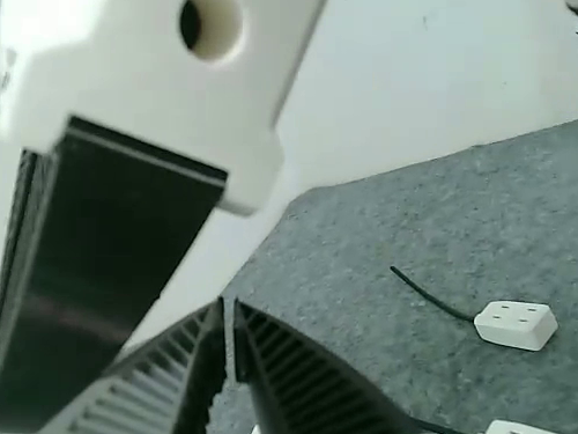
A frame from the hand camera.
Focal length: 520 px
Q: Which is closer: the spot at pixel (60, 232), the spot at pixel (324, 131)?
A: spot at pixel (60, 232)
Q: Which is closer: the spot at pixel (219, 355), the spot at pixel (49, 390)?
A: spot at pixel (49, 390)
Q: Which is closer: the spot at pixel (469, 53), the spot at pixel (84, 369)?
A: spot at pixel (84, 369)
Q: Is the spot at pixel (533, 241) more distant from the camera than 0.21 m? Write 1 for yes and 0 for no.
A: 1
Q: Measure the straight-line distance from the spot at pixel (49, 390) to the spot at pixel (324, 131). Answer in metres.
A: 0.73
